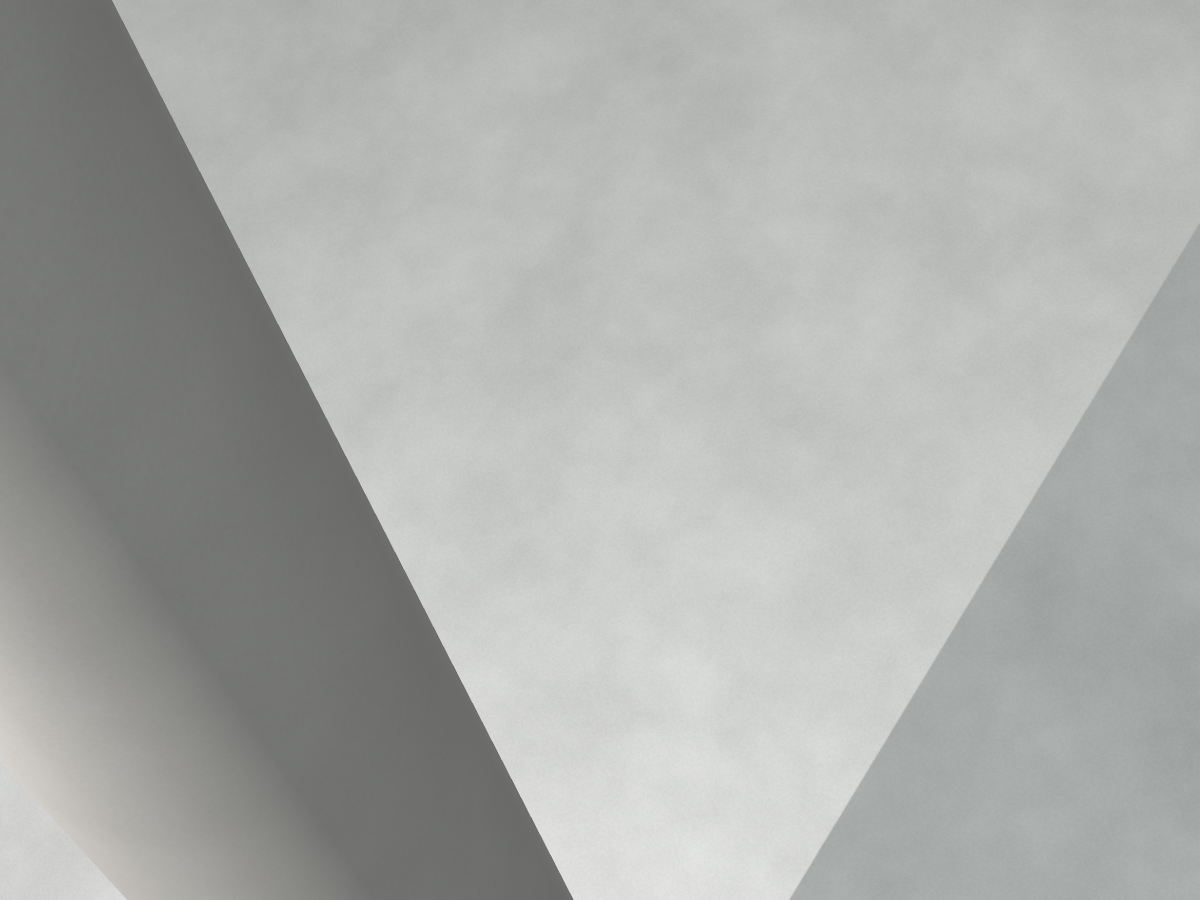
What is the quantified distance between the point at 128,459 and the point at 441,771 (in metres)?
0.111

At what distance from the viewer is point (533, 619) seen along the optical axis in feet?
2.553

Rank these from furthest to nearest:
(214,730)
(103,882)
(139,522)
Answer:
(103,882), (214,730), (139,522)

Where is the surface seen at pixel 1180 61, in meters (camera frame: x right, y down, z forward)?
(0.216, -0.145, 0.816)

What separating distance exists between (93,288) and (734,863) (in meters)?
0.515

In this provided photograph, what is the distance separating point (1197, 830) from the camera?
0.689m

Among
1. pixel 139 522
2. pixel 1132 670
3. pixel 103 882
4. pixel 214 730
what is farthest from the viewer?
pixel 103 882

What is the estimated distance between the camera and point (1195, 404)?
0.753m

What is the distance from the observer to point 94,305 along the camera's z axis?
0.241 metres

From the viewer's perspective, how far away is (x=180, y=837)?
0.318 metres

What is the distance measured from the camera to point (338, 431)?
83.3cm

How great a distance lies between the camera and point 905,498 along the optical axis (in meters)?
0.764

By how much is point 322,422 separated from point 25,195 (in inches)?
3.47

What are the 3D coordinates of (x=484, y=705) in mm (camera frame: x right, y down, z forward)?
(-40, 90, 768)

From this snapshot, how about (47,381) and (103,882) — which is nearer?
(47,381)

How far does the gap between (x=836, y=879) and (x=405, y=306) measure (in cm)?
28.5

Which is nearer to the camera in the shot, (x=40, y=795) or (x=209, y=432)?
(x=209, y=432)

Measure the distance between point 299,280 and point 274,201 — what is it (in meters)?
0.042

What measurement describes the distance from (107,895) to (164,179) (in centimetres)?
56.7

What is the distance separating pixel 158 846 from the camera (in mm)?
320

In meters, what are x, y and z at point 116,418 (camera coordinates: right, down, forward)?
(-0.055, -0.004, 0.251)

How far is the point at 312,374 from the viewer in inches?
33.38
